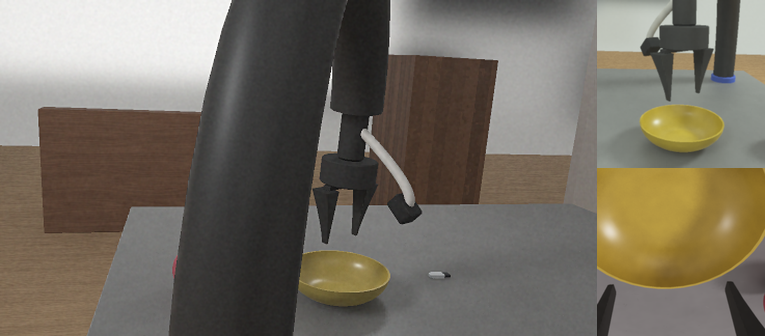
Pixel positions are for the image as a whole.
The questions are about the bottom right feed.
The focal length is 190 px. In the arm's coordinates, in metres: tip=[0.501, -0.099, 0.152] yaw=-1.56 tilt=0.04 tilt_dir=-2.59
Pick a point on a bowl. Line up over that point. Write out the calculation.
Bowl: pixel (667, 203)
Spot straight below the gripper: (666, 207)
Error right in the picture ≈ 0.001 m
Error up in the picture ≈ 0.005 m
Picture right, in the arm's axes = (cos(yaw), sin(yaw)) = (cos(-1.56), sin(-1.56)) = (0.011, -1.000)
Picture up, in the arm's axes = (-sin(yaw), cos(yaw)) = (1.000, 0.011)
Move = error right × picture right + error up × picture up = 0.001 × (0.011, -1.000) + 0.005 × (1.000, 0.011) = (0.005, -0.001) m
Target = tip + move = (0.501, -0.099) + (0.005, -0.001) = (0.506, -0.100) m
Length of the move = √(0.005² + (-0.001)²) = 0.005 m
Lined up before the move (within 0.02 m)? 0.005 < 0.02, so yes
